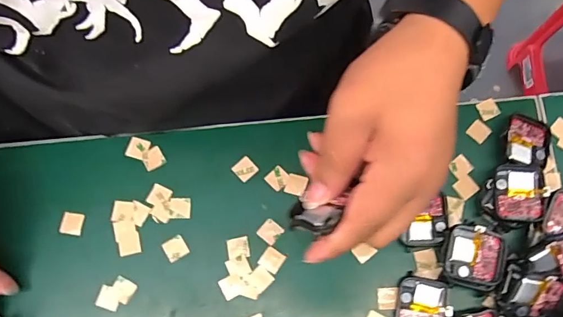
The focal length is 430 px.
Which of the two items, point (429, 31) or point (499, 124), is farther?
point (499, 124)

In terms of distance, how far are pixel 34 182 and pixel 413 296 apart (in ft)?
0.972

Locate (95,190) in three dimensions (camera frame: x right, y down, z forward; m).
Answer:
(-0.137, 0.026, 0.358)

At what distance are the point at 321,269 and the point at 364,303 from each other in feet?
0.131

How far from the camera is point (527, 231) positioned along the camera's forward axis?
0.288m

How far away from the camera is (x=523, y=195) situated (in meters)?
0.292

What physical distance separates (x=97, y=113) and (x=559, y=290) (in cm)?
34.6

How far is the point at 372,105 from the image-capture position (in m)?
0.226

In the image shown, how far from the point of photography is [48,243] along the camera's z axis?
0.351 m

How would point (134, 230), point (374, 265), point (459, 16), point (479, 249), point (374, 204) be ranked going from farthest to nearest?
point (134, 230) → point (374, 265) → point (479, 249) → point (459, 16) → point (374, 204)

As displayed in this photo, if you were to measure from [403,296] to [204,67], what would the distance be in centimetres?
20.7

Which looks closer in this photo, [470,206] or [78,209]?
[470,206]

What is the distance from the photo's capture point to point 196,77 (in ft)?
1.021

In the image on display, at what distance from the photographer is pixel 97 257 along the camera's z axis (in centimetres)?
34.3

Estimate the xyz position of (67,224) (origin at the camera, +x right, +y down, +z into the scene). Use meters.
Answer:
(-0.154, 0.051, 0.352)

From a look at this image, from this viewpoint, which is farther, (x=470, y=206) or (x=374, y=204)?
(x=470, y=206)

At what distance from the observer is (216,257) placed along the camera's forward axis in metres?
0.329

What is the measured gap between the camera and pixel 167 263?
0.333 metres

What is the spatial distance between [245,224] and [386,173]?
14.6cm

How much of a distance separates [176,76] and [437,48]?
173mm

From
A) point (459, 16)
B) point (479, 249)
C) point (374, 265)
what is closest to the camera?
point (459, 16)

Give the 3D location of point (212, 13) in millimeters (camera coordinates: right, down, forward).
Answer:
(-38, -84, 272)

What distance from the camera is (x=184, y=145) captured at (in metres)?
0.357
